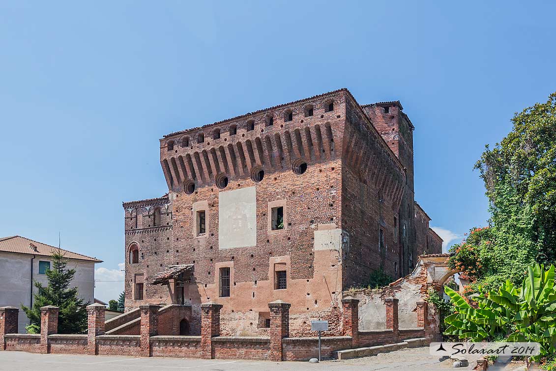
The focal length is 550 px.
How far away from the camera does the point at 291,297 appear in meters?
26.1

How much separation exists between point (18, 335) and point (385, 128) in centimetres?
2478

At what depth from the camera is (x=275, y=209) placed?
27.9 meters

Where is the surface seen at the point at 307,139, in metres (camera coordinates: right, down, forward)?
(1.43, -2.20, 26.83)

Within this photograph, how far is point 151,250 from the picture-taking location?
36.7 m

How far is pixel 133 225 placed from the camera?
3812 centimetres

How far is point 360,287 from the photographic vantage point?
87.6 ft

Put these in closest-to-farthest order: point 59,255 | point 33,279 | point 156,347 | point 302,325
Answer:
1. point 156,347
2. point 302,325
3. point 59,255
4. point 33,279

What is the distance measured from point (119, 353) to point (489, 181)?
57.1 ft

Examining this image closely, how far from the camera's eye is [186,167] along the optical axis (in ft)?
101

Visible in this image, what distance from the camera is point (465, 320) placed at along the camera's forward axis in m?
14.6

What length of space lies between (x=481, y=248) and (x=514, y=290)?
35.4 ft

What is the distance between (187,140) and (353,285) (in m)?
12.2

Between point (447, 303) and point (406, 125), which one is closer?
point (447, 303)

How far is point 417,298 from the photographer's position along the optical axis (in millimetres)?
26156

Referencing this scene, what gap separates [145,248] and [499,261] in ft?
74.6

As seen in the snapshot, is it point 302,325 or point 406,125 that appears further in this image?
point 406,125

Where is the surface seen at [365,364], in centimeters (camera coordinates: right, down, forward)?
(277, 569, 1764)

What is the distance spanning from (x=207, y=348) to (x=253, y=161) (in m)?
11.4

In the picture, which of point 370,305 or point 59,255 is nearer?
point 370,305

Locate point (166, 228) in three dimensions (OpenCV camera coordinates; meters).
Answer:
(-7.32, 2.80, 36.50)

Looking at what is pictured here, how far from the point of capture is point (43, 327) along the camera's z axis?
24.0m

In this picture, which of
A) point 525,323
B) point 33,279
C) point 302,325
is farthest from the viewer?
point 33,279
